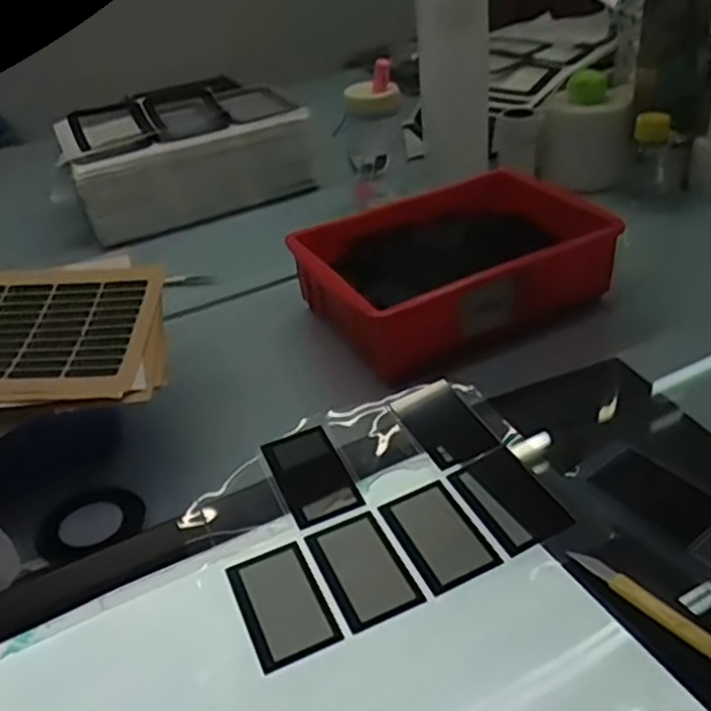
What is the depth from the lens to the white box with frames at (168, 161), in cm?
106.3
